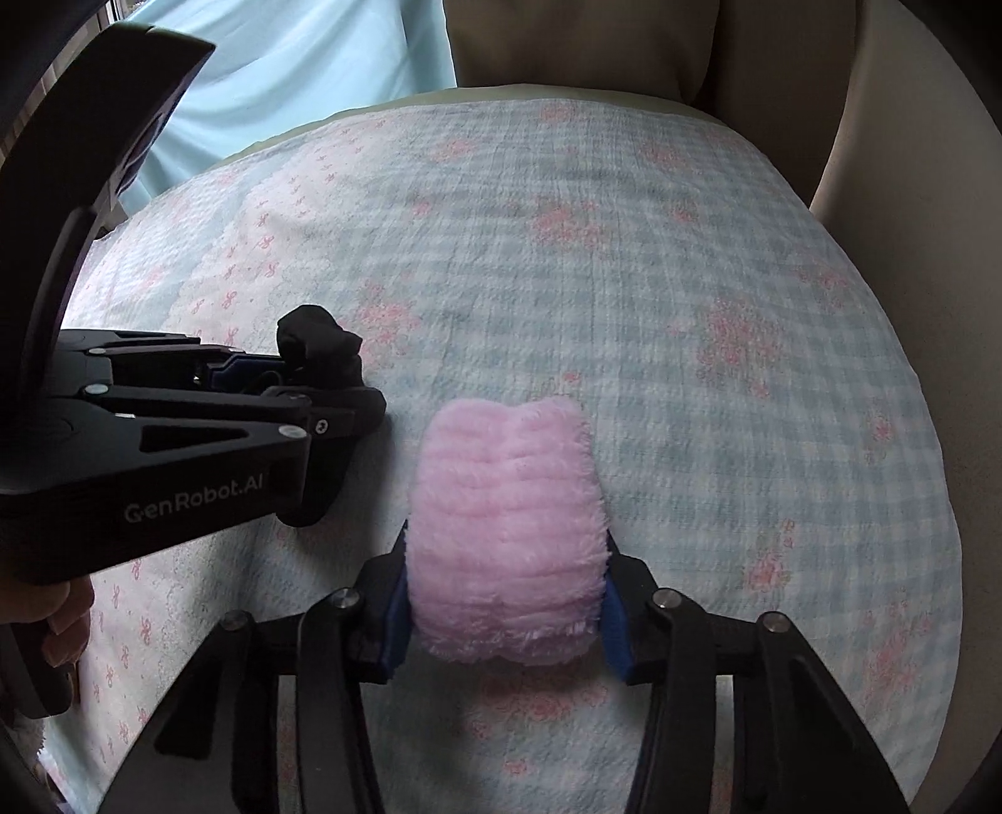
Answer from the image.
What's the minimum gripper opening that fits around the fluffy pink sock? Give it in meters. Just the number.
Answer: 0.051
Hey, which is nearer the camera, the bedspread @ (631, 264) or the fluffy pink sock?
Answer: fluffy pink sock
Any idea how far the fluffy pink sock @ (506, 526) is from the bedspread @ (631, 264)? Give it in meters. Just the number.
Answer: 0.150
